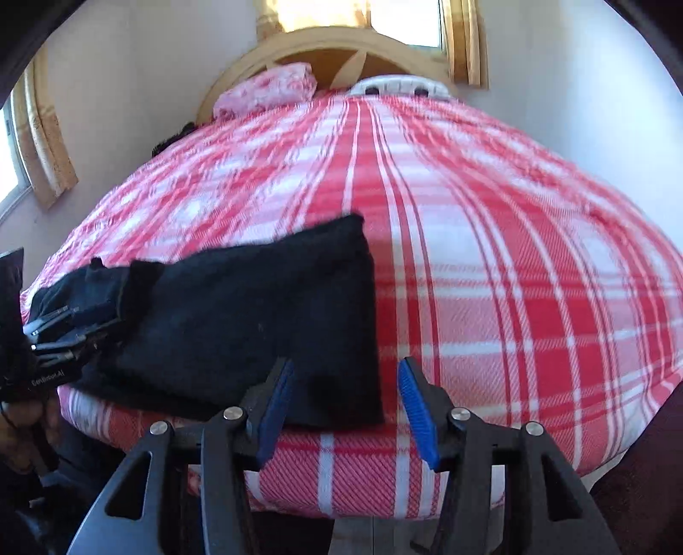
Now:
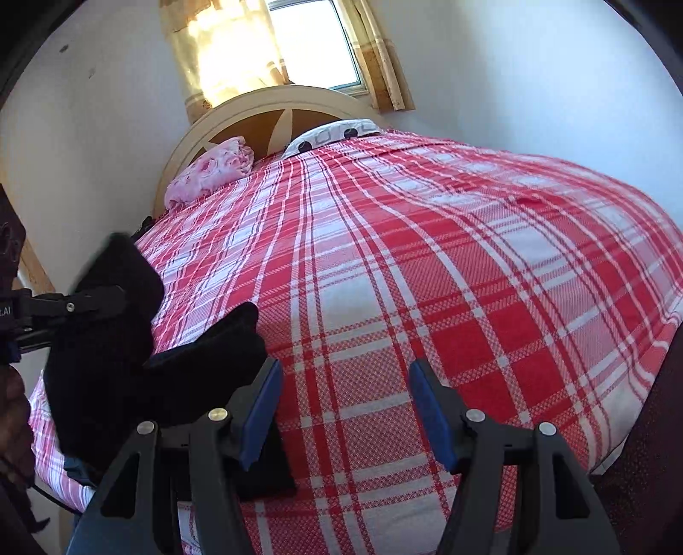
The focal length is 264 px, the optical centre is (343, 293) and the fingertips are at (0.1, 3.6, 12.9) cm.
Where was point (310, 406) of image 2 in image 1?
[409, 336]
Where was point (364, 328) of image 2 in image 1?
[468, 272]
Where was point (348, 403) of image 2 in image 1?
[449, 340]
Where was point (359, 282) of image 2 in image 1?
[463, 227]
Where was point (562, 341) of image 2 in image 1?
[609, 345]
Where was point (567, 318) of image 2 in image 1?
[616, 327]
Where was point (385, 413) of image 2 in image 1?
[479, 358]
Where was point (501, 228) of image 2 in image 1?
[579, 231]
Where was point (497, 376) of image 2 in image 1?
[565, 353]
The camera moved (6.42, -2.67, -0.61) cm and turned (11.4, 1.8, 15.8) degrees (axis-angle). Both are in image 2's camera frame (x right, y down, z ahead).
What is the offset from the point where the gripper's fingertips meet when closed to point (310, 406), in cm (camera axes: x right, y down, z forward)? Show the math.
Match in image 1: (409, 336)
Lens distortion: small
Corrected for the turn = (409, 336) rotated by (-11.4, -1.8, -15.8) degrees = (420, 371)
Parallax in x = 420 - 310 = 110 px
Pixels from centre = 420 - 343 = 77 px
Depth = (focal length * move right - pixels from centre * move ahead) / parallax = (264 * 6.42 - 77 * (-0.61)) / 110 = (1694.88 - (-46.97)) / 110 = 1741.85 / 110 = 15.8 cm
Right of the camera: about -2.2 cm
Down from the camera: about 7.3 cm
From the fingertips = (right, down, depth) - fingertips = (-2.2, 7.3, 15.8) - (0.1, 3.6, 12.9) = (-2.3, 3.7, 2.9) cm
Is that point where the fingertips would close? no
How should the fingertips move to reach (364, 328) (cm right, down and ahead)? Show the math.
Match in image 1: (468, 272)
Lens distortion: too large to triangulate
Estimated depth: about 17.8 cm
Right of the camera = (x - centre x) * depth / focal length = (364 - 343) * 17.8 / 264 = 1.4 cm
Down from the camera = (y - centre y) * depth / focal length = (328 - 293) * 17.8 / 264 = 2.4 cm
From the fingertips = (right, down, depth) - fingertips = (1.4, 2.4, 17.8) - (0.1, 3.6, 12.9) = (1.3, -1.2, 4.9) cm
Is that point where the fingertips would close? no
